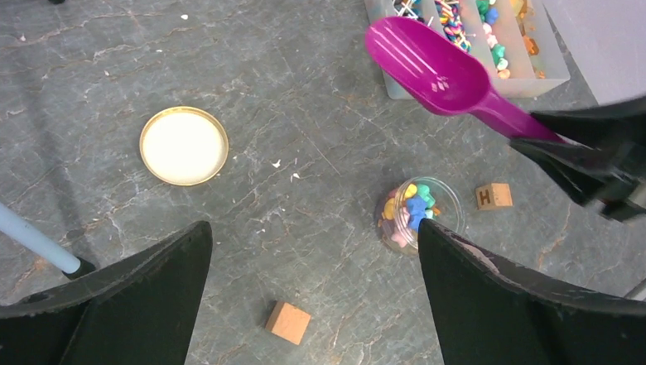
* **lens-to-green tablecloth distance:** Not in this picture.
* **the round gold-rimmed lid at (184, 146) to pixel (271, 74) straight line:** 5.4 in.
